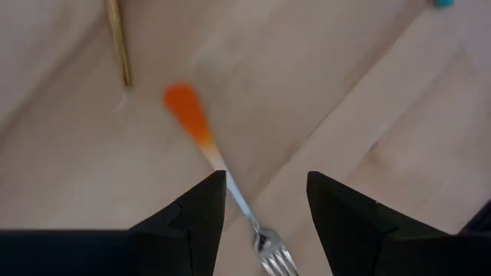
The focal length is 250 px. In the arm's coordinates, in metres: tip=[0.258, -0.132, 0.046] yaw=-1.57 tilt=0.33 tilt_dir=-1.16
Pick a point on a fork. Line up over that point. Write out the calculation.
Fork: at (181, 102)
Going straight down, the gripper lands at: (235, 150)
Offset right in the picture ~ -0.033 m
Offset up in the picture ~ 0.032 m
Picture right, in the arm's axes = (cos(yaw), sin(yaw)) = (cos(-1.57), sin(-1.57)) = (0.001, -1.000)
Picture up, in the arm's axes = (-sin(yaw), cos(yaw)) = (1.000, 0.001)
Move = offset right * picture right + offset up * picture up = -0.033 * (0.001, -1.000) + 0.032 * (1.000, 0.001) = (0.032, 0.033) m
New position = tip + move = (0.258, -0.132) + (0.032, 0.033) = (0.290, -0.099) m
Distance to move = sqrt(0.032**2 + 0.033**2) = 0.046 m
Lined up before the move (within 0.02 m)? 0.046 >= 0.02, so no
